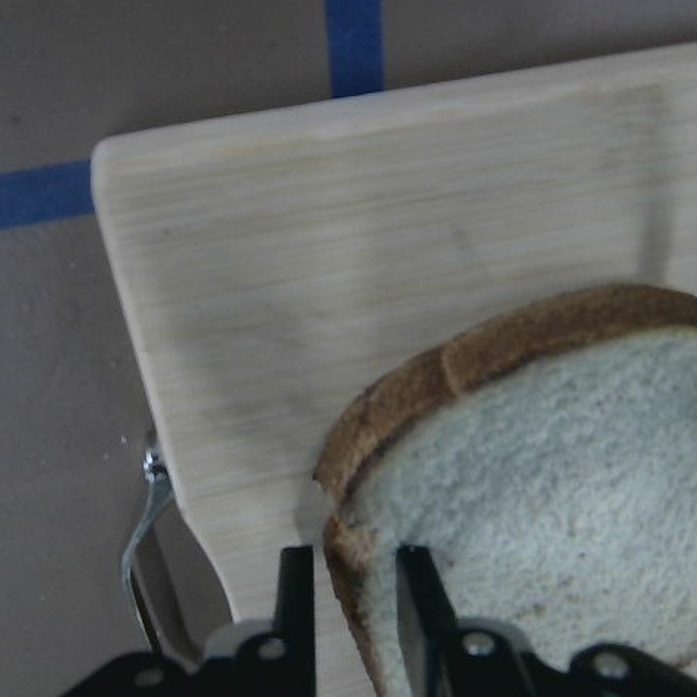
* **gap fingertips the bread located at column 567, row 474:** 5.5cm
